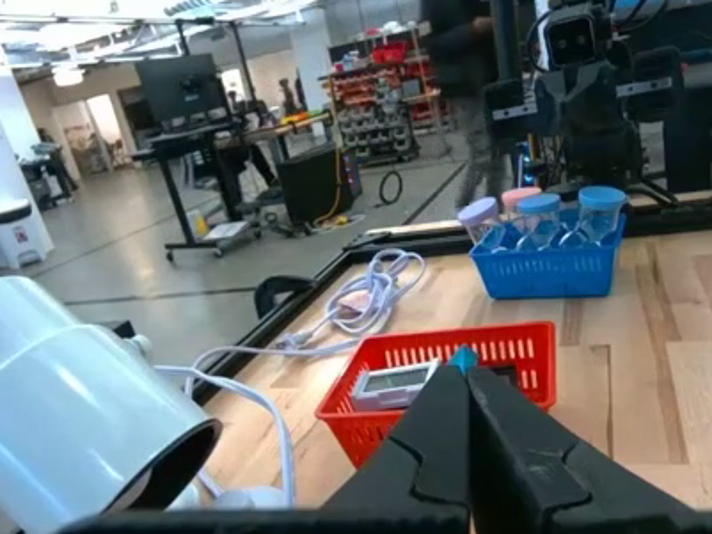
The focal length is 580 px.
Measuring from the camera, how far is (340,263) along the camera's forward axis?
0.828 m

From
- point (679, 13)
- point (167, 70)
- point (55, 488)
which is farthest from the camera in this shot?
point (167, 70)

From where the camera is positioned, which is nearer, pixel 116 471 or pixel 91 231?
pixel 116 471

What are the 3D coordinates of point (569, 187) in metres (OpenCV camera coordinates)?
(0.235, -0.088, 0.614)

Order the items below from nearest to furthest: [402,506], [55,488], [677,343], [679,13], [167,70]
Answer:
[402,506], [55,488], [677,343], [679,13], [167,70]

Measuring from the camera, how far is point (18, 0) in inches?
193.68

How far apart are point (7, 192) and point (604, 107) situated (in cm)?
536.0

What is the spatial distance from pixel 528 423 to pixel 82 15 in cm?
587.1

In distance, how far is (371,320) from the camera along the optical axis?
62.9 centimetres

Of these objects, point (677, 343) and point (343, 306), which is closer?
point (677, 343)

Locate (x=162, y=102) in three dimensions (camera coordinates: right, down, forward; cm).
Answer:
(-122.1, -105.1, 385.9)

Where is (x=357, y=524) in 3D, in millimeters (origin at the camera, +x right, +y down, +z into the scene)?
(0, 16, 35)

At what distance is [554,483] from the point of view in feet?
0.202

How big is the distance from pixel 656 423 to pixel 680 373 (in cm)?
6.8

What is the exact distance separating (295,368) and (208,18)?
5.195 metres

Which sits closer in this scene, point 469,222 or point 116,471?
point 116,471

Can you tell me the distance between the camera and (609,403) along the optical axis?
0.394m

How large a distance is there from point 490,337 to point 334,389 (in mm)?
123

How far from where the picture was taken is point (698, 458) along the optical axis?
321 mm

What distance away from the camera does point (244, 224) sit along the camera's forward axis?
178.81 inches

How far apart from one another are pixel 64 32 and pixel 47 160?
1094 mm

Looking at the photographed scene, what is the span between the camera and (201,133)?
3.979 metres

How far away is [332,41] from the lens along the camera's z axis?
17.040 feet
